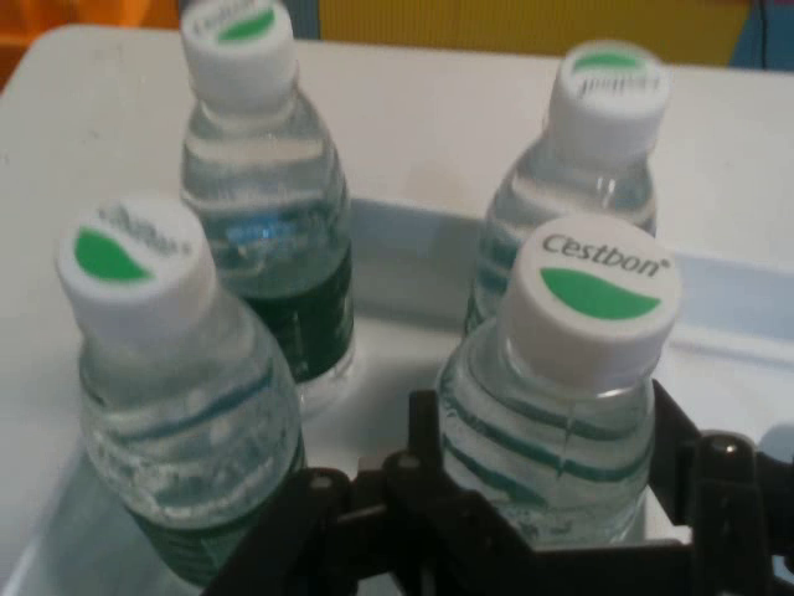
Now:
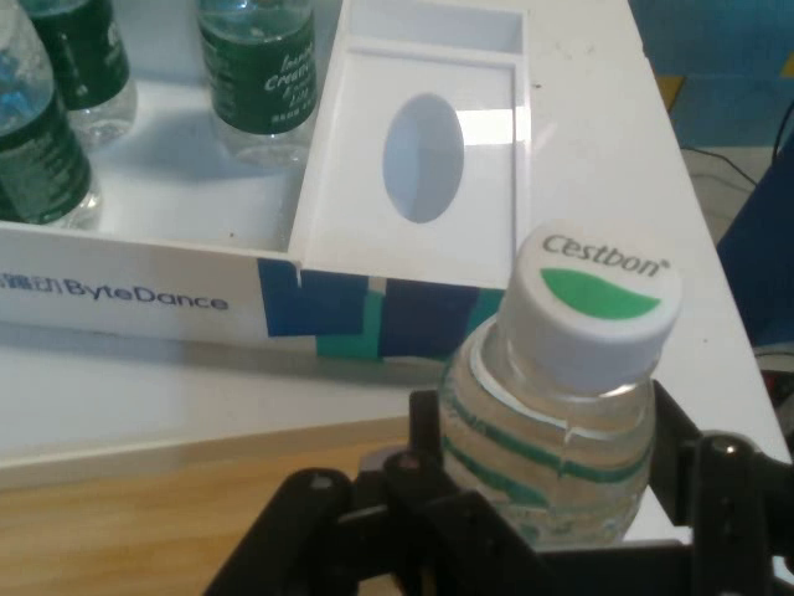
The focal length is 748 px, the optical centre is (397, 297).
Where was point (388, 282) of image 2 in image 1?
out of view
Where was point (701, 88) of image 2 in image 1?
out of view
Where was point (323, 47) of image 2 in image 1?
hidden
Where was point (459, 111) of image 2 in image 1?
out of view
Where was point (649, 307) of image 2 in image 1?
moved
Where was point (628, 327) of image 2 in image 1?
moved
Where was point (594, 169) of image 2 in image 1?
out of view
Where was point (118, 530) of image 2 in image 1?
out of view
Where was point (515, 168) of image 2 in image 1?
out of view
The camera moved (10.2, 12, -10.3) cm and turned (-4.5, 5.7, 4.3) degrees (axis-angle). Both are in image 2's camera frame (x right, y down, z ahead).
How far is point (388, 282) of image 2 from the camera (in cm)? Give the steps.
In image 1: out of view, so can't triangulate
Depth ≈ 32.8 cm
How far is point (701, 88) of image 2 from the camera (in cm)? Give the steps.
In image 1: out of view, so can't triangulate
Depth ≈ 119.4 cm
